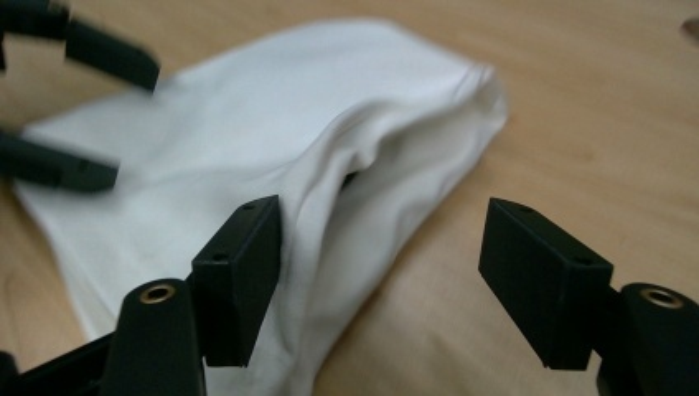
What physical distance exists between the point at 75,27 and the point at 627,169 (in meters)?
0.268

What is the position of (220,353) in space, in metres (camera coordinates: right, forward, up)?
(-0.025, 0.070, -0.030)

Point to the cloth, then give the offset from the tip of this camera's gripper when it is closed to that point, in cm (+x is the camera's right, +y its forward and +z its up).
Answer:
(272, 141), offset (-4.4, 5.5, 3.3)

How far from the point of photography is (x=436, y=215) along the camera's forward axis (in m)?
0.160

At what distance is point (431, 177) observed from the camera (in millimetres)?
156

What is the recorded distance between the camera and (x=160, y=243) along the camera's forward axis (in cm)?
13.1

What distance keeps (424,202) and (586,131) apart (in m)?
0.108

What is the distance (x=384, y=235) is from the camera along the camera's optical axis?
0.132 m

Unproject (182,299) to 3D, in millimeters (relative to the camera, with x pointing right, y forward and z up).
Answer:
(-29, 63, -18)

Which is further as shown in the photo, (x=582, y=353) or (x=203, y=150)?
(x=203, y=150)

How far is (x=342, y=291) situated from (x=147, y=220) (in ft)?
0.274

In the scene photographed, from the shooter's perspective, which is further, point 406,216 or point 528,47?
point 528,47

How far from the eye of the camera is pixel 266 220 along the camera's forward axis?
0.086 metres

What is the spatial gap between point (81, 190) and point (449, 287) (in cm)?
15.4

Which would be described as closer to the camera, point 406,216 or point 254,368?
point 254,368

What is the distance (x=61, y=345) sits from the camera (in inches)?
5.21

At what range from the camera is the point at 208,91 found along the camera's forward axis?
190 mm

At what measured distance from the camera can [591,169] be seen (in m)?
0.173
